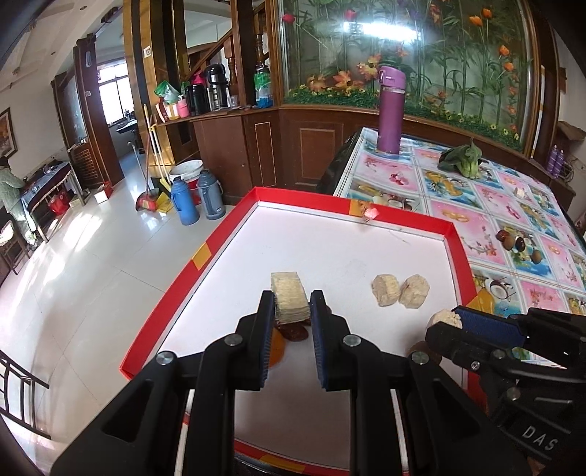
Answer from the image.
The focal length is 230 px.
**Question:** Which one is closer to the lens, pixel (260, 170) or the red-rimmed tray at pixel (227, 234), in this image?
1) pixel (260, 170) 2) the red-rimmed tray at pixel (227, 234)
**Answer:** 2

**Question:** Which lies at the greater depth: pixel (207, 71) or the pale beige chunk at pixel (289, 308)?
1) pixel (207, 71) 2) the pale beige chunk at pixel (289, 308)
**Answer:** 1

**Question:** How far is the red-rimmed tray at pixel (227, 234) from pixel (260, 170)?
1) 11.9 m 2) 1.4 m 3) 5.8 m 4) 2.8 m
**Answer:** 2

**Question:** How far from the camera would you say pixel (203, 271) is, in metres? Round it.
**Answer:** 0.2 m

